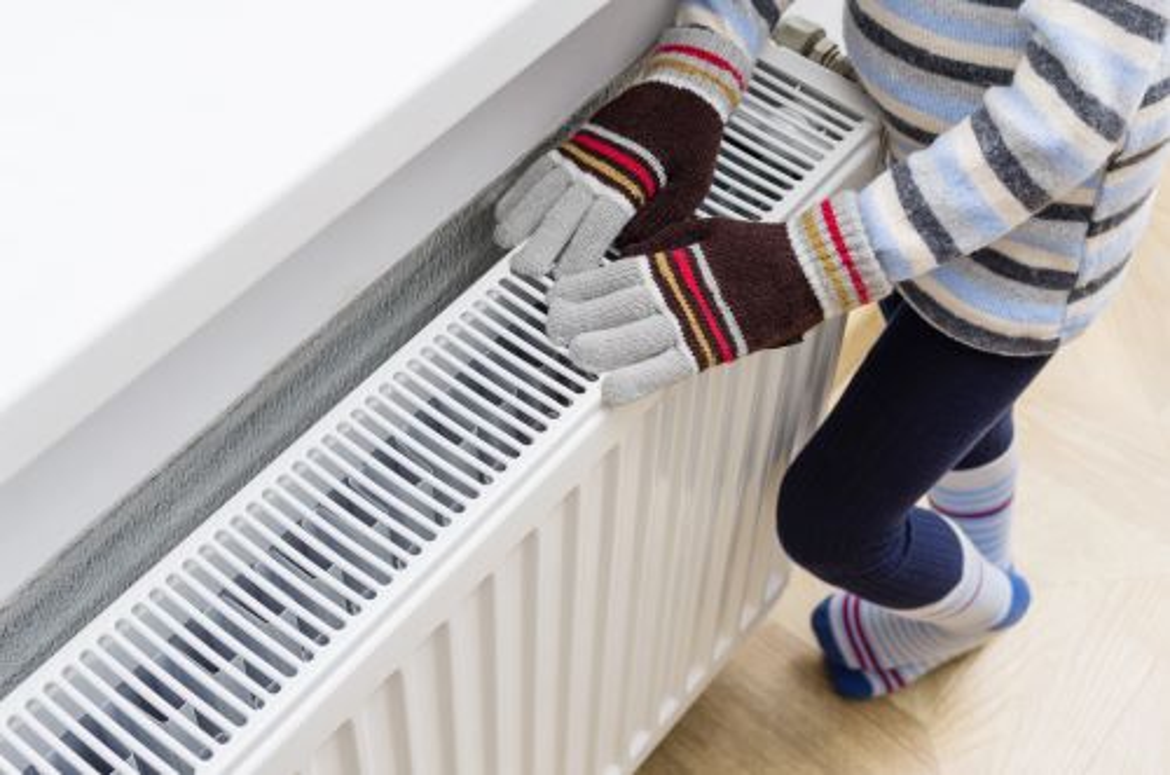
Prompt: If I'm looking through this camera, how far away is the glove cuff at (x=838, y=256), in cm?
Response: Around 133.2 centimeters

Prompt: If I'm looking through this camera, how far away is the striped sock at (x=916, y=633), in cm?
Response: Around 184.3 centimeters

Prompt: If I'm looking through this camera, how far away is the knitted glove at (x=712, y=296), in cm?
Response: Around 132.1 centimeters

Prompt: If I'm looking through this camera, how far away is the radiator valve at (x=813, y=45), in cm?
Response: Around 148.8 centimeters

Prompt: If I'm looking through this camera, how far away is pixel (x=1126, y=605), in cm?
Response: Around 196.2 centimeters

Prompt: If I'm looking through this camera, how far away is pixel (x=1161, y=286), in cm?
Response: Around 216.7 centimeters

